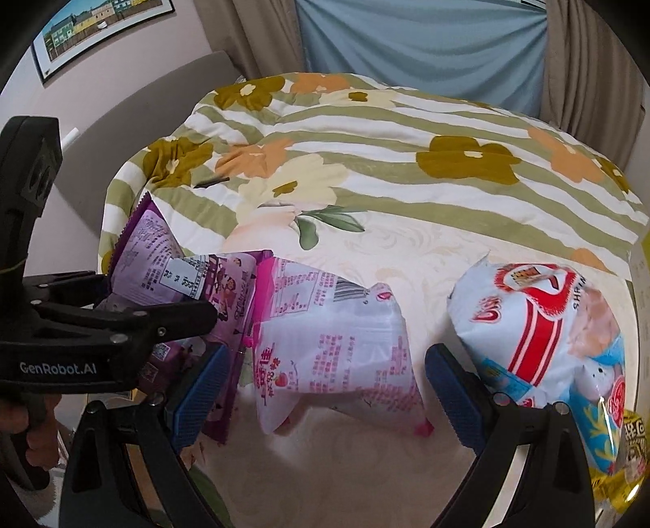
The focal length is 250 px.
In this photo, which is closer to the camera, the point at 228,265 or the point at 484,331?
the point at 484,331

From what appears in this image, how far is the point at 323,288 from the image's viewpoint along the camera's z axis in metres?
0.119

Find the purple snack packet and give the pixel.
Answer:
[158, 264]

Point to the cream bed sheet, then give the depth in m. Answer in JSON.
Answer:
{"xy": [406, 252], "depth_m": 0.188}

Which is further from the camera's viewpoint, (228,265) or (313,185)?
(313,185)

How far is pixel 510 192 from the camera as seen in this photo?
0.424 m

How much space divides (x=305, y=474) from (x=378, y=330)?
9.9 centimetres

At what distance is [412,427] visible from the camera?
0.346ft

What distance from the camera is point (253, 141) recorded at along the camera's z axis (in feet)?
2.495

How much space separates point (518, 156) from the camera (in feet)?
1.521

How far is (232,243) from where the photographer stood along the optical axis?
0.216 meters

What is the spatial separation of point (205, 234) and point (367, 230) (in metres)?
0.498

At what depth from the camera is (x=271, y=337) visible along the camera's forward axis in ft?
0.379

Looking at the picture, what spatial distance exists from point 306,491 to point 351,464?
3.2cm

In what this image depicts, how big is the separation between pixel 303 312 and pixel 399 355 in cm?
4.7

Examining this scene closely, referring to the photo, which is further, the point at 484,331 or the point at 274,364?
the point at 274,364

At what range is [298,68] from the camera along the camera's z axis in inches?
38.69

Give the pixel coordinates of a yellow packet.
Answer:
(630, 455)

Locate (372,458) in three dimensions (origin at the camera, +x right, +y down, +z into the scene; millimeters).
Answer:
(26, 102, 112)

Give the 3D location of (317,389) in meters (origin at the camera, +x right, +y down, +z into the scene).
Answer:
(-0.003, 0.047, 0.097)
